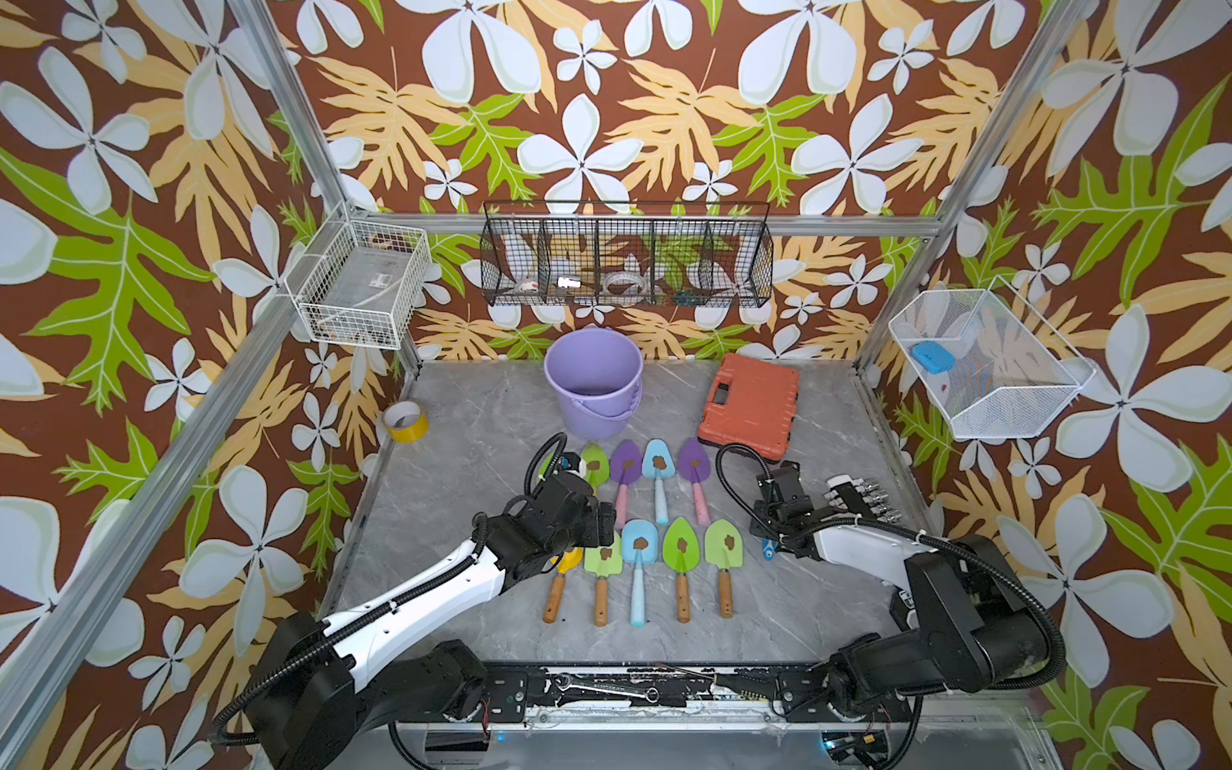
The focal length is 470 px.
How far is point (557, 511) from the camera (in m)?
0.605
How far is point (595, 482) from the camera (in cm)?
100.0
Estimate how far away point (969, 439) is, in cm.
89.1
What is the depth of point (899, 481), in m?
1.044
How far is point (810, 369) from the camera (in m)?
1.217
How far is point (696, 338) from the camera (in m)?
1.208
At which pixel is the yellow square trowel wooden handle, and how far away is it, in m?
(572, 558), 0.903 m
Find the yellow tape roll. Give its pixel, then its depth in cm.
(412, 423), 110.4 cm
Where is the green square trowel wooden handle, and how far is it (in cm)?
(603, 562), 89.3 cm
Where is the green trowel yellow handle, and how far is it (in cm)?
(597, 474), 101.7 cm
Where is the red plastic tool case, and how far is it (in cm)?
(751, 405), 106.5 cm
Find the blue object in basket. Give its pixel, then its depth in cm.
(933, 355), 87.4 cm
